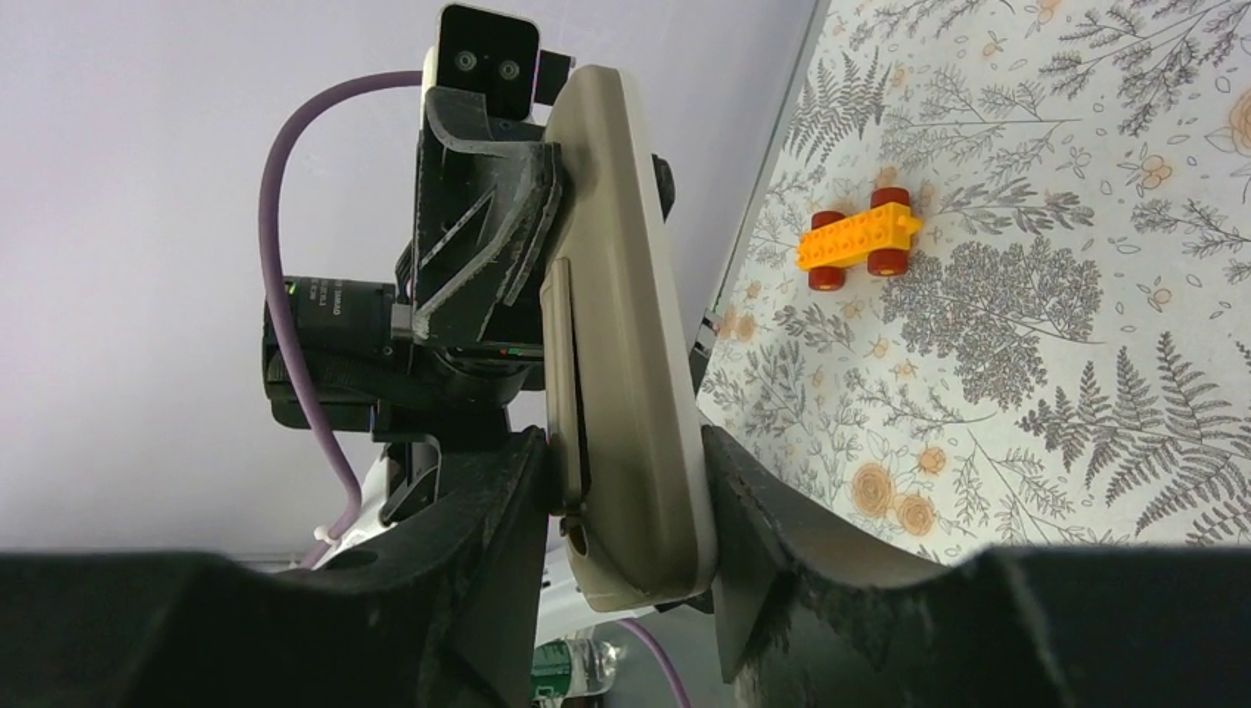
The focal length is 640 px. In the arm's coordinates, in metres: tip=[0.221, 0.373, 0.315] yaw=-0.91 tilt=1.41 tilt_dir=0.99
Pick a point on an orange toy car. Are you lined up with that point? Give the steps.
Orange toy car: at (866, 236)
Where the gripper would land if lowered straight down: (628, 439)
Gap right in the picture ≈ -0.160 m (as if seen from straight overhead; perspective puts the point's pixel right of the landing spot)
Gap up in the picture ≈ 0.205 m
Picture right, in the arm's axes = (cos(yaw), sin(yaw)) = (cos(-0.91), sin(-0.91)) = (0.614, -0.790)
Picture up, in the arm's axes = (-sin(yaw), cos(yaw)) = (0.790, 0.614)
Move = gap right × picture right + gap up × picture up = -0.160 × (0.614, -0.790) + 0.205 × (0.790, 0.614) = (0.064, 0.252) m
New position = tip + move = (0.221, 0.373) + (0.064, 0.252) = (0.285, 0.625) m
Length of the move = √(0.064² + 0.252²) = 0.260 m
Lined up (within 0.02 m)? 0.260 ≥ 0.02, so no
